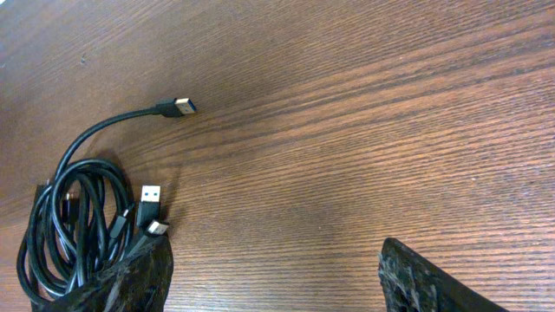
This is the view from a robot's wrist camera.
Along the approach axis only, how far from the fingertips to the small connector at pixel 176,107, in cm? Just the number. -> 14.8
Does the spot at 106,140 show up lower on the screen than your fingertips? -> no
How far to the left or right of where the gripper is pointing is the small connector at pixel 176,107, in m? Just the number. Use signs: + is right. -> -0.080
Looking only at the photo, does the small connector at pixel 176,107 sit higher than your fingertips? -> yes
